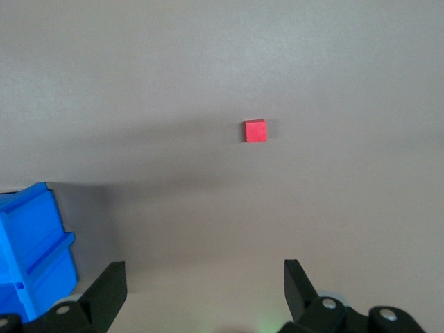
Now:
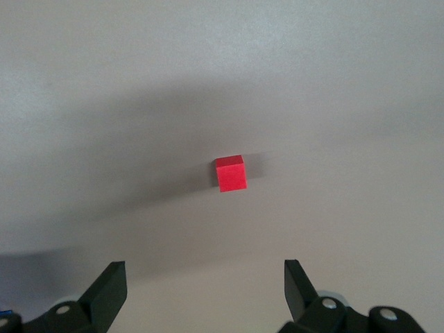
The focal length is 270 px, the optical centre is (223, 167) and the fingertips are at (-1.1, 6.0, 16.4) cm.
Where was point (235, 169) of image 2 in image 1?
[259, 125]
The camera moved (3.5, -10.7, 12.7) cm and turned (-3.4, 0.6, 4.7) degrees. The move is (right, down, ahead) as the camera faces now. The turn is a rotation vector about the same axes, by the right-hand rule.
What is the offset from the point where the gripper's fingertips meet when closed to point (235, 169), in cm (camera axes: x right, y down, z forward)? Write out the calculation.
Match in image 1: (259, 125)
Lens distortion: small
Corrected for the turn = (259, 125) rotated by (3.4, -0.6, -4.7) degrees = (252, 106)
Shift in y = 106 - 169 = -63 px
Pixels from centre = 106 - 167 = -61 px
Depth = (focal length × move down - pixels from centre × move ahead) / shift = (270 × (-10.7) - (-61) × 12.7) / (-63) = (-2889 - (-774.7)) / (-63) = -2114.3 / (-63) = 33.6 cm
Right of the camera = (x - centre x) × depth / focal length = (235 - 223) × 33.6 / 270 = 1.5 cm
Down from the camera = (y - centre y) × depth / focal length = (169 - 167) × 33.6 / 270 = 0.2 cm
Offset = (right, down, depth) - fingertips = (1.5, 0.2, 33.6) - (-1.1, 6.0, 16.4) = (2.6, -5.8, 17.2) cm
Between the fingers? no
